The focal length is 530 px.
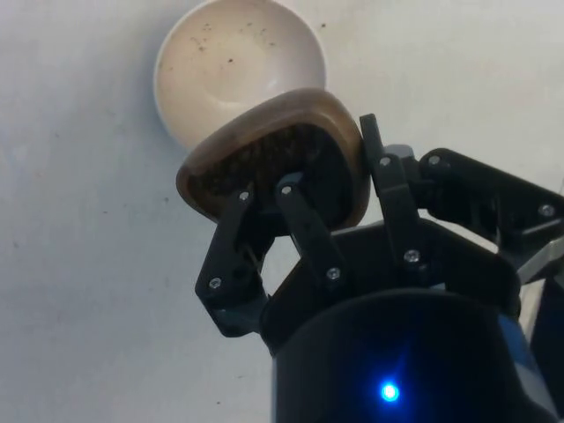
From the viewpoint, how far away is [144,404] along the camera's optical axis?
57.8 centimetres

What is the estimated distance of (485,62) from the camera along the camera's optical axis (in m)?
0.45

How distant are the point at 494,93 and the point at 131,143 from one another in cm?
30.8

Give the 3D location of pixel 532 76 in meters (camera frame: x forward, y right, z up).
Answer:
(0.463, 0.213, 0.124)

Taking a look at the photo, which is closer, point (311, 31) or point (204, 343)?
point (311, 31)

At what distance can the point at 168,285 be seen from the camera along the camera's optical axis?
1.651ft

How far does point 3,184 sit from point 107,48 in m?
0.14

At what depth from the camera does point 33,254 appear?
0.46m

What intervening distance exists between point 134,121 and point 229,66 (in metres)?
0.09

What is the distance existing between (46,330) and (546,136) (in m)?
0.50

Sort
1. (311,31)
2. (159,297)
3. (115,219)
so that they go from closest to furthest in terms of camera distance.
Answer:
(311,31)
(115,219)
(159,297)

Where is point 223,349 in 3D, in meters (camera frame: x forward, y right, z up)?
(0.558, -0.063, -0.133)

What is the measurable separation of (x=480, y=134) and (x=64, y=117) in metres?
0.35

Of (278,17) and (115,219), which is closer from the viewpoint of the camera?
(278,17)

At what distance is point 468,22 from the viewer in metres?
0.43

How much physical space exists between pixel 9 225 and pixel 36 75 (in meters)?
0.13

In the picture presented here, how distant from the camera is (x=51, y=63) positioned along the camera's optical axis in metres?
0.39

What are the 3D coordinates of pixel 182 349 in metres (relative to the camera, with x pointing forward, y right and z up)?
(0.548, -0.103, -0.131)

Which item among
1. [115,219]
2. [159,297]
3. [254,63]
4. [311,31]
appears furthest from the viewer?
[159,297]

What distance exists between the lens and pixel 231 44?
40.0 centimetres

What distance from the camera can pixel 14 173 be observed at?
1.381 feet

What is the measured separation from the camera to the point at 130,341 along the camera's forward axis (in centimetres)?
53.0

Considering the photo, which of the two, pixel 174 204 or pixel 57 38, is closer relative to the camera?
pixel 57 38
